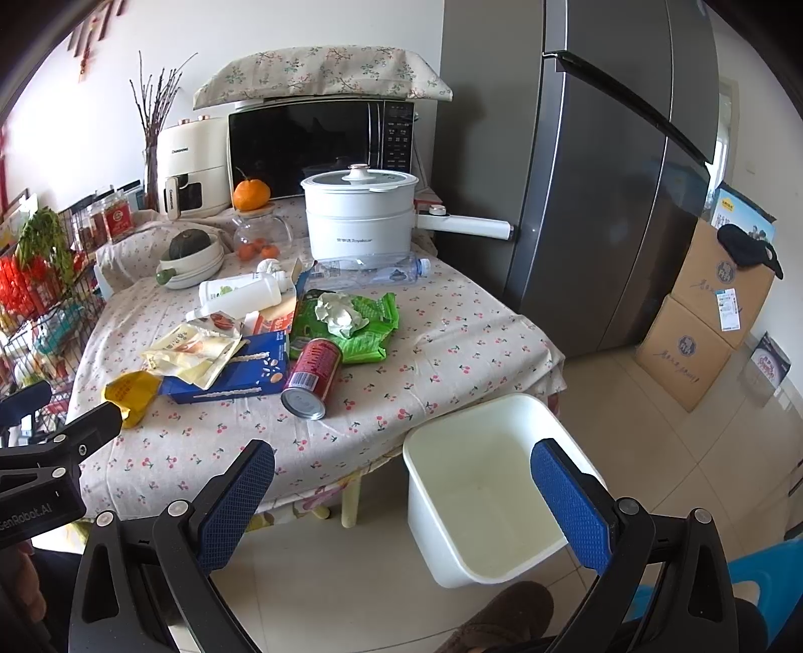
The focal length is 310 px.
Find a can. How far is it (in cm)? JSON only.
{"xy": [311, 377], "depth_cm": 30.8}
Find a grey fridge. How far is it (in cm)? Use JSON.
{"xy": [602, 176], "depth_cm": 47.2}
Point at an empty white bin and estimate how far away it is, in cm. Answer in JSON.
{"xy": [481, 487], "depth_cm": 51.2}
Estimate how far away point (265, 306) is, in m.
0.464
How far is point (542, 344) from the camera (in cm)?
43.9
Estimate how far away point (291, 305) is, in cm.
46.6
